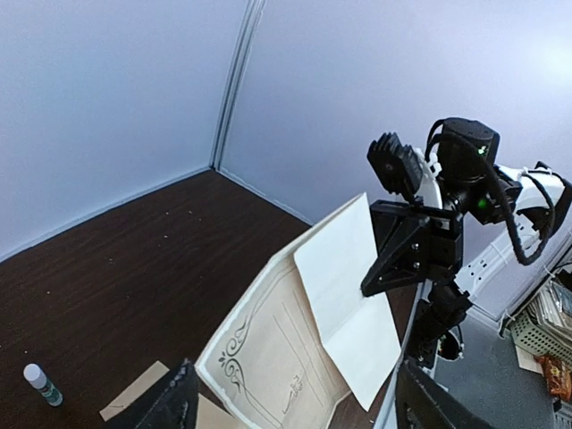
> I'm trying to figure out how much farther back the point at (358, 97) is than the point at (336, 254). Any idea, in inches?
18.6
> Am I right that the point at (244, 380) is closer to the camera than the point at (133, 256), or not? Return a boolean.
True
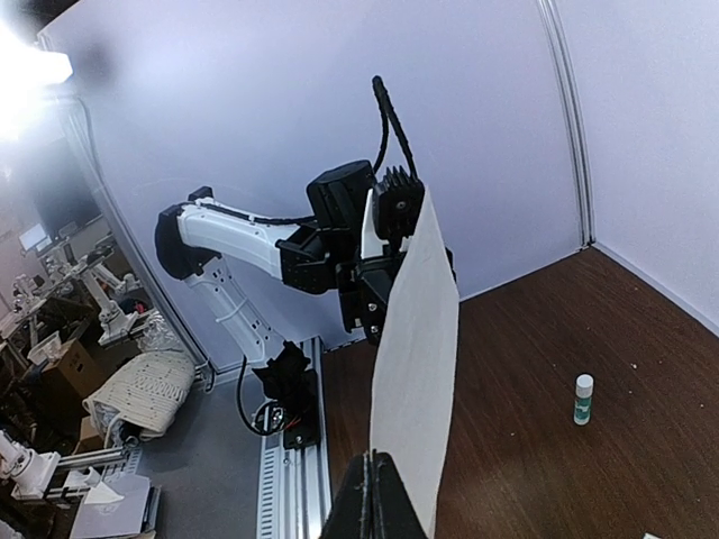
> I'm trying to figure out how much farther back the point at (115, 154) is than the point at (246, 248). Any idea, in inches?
6.8
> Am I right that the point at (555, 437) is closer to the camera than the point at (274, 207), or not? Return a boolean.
True
